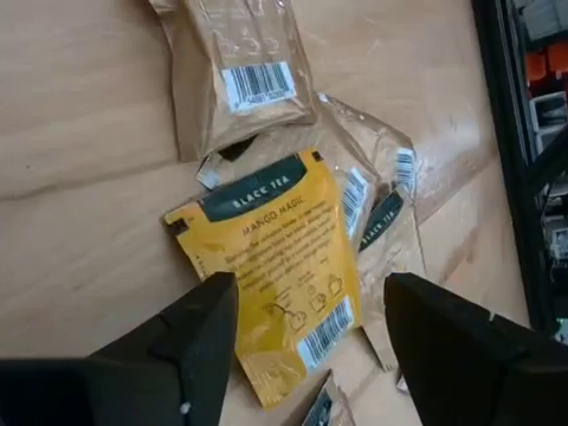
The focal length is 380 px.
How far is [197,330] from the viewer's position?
67 mm

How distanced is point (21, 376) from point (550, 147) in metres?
0.46

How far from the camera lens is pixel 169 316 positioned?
0.07 metres

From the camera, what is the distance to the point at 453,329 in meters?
0.07

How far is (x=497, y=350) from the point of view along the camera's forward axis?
6.2cm

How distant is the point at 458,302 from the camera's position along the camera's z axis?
3.20 inches

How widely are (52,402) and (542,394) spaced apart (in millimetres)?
59

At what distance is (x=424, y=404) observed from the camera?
3.28 inches

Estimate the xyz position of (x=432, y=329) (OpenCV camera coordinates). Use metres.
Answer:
(0.031, 0.024, 0.079)

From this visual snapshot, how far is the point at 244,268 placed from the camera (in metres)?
0.11

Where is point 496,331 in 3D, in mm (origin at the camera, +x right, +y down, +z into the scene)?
(38, 21, 68)

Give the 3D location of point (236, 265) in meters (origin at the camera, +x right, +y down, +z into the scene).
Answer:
(-0.014, 0.015, 0.111)

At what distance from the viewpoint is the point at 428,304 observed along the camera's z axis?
0.08 m

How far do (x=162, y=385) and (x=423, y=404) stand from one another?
0.06 meters

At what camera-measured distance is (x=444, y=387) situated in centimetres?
7.5
